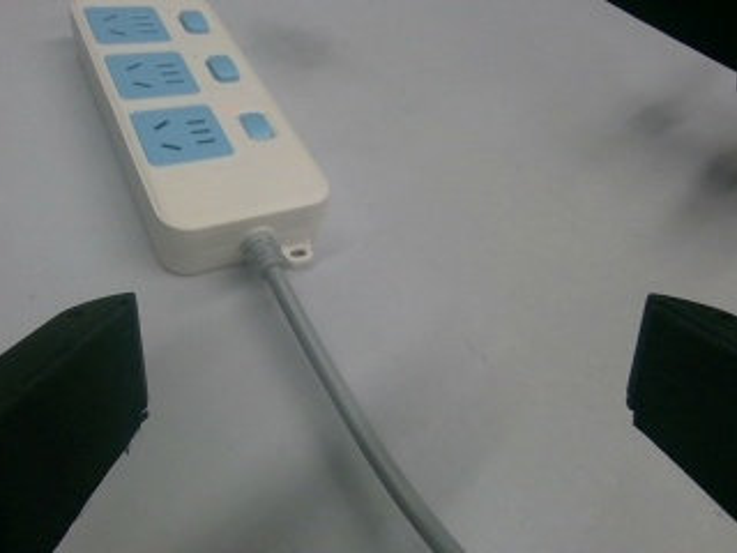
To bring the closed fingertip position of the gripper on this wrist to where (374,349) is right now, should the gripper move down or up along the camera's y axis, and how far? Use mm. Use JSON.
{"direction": "down", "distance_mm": 21}

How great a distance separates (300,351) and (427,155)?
15.0 cm

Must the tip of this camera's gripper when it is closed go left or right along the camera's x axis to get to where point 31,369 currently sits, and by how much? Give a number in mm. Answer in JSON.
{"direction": "left", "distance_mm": 46}

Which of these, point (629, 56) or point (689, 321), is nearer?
point (689, 321)

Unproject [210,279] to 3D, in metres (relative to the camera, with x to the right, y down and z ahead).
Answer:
(-0.063, 0.001, 0.197)

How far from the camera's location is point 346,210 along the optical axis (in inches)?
9.52

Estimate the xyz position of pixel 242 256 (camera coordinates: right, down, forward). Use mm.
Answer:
(-51, -8, 200)

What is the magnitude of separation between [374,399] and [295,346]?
0.116ft

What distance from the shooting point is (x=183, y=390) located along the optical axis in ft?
0.549

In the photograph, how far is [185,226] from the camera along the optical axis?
0.572 ft

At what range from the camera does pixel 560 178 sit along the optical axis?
308 millimetres

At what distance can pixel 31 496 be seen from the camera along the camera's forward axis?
0.059 m

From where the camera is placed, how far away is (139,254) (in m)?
0.195

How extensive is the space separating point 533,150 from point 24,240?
0.914 feet

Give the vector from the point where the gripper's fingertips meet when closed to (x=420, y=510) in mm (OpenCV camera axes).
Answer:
(12, 64, 39)

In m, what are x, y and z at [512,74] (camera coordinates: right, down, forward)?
(0.105, -0.148, 0.373)

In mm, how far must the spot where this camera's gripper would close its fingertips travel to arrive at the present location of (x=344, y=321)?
91

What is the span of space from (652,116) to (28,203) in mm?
417

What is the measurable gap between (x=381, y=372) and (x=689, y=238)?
0.226m

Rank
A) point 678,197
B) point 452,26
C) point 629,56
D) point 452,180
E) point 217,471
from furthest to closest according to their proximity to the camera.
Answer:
1. point 629,56
2. point 452,26
3. point 678,197
4. point 452,180
5. point 217,471

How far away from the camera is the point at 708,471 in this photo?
0.078 meters

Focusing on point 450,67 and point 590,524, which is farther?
point 450,67

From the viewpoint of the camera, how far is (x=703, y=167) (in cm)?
36.5

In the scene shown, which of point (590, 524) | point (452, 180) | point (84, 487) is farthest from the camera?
point (452, 180)

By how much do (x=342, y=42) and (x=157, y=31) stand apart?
13.6 centimetres

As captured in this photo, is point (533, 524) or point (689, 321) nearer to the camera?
point (689, 321)

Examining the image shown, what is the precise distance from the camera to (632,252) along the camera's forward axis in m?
0.283
